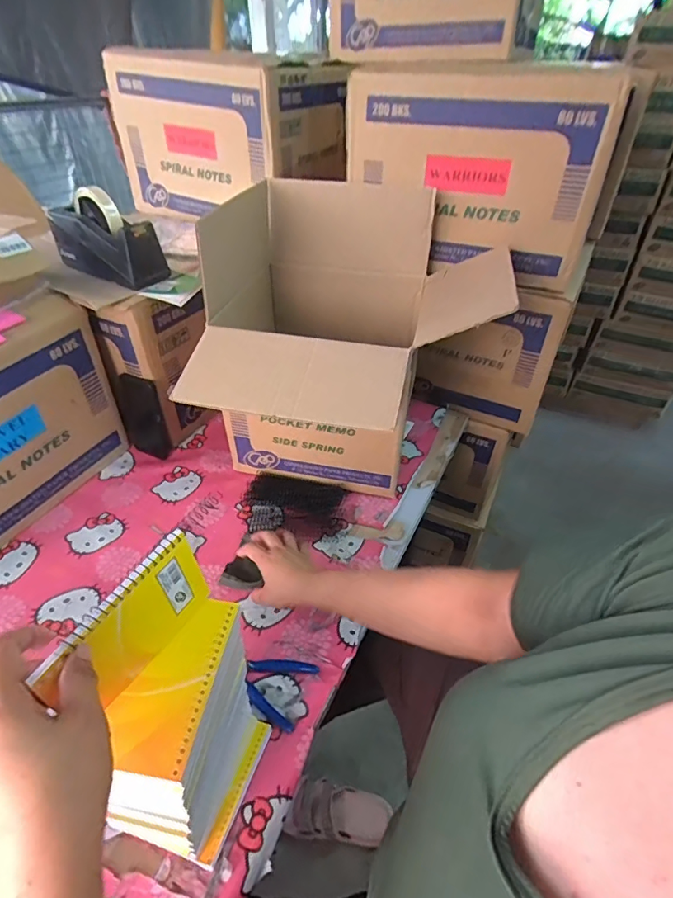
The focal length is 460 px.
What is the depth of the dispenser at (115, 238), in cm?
76.1
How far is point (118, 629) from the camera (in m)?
0.331
